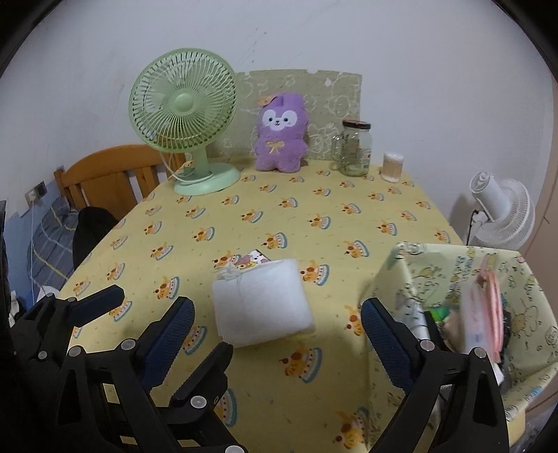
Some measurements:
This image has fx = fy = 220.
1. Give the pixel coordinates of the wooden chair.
(105,174)
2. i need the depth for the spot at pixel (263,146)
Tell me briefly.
Depth: 506 millimetres.
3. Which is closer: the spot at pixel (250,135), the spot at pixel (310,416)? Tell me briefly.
Looks like the spot at pixel (310,416).
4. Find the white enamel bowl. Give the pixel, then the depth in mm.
I don't see the white enamel bowl anywhere in the frame.
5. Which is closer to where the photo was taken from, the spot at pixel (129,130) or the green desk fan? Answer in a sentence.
It looks like the green desk fan is nearer.
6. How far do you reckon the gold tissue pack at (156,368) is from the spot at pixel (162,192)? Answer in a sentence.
I can't answer that: there isn't a gold tissue pack in the photo.
